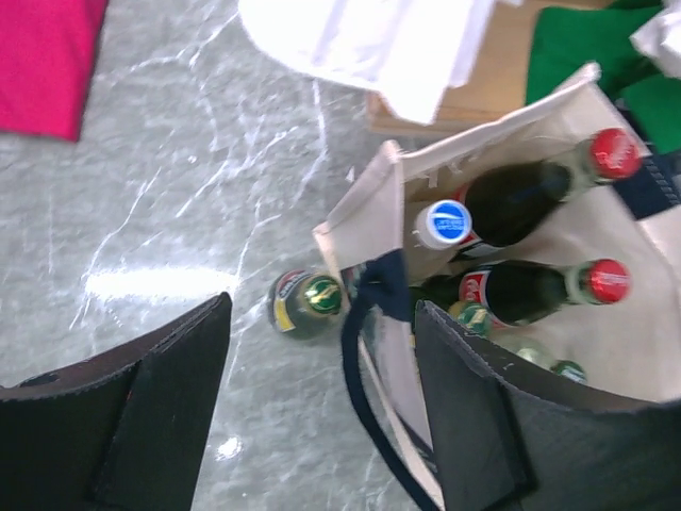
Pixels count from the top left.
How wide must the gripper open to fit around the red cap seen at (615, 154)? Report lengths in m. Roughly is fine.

0.02 m.

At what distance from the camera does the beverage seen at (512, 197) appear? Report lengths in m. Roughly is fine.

0.28 m.

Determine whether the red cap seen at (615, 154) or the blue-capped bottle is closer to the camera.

The red cap.

